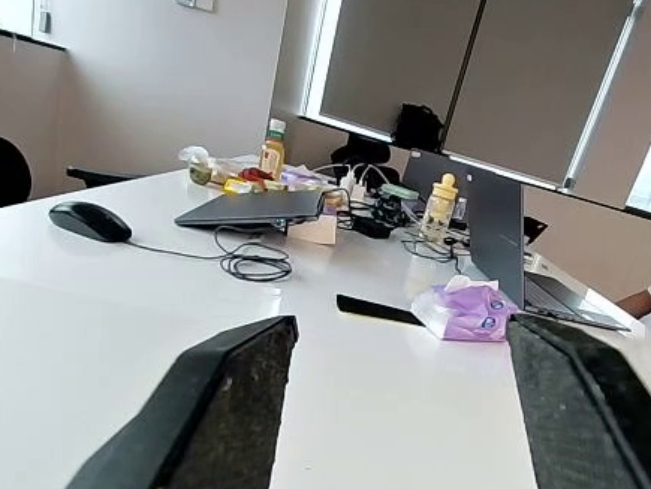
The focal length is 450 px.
Input: If I'm looking through this camera, how far away is point [60, 240]? [centimeters] Reply in plain English.
Output: 62.7 centimeters or so.
Input: Estimate depth: point [26, 410]. [centimeters] Reply in plain English.
Output: That's 31.5 centimeters.
Input: How much distance separates the camera from point [246, 465]? [centimeters] Reply in plain English.
Output: It's roughly 7.3 centimeters from the lens.
Input: Point [584, 408] is it farther from camera than point [268, 141]? True or false?
Output: false
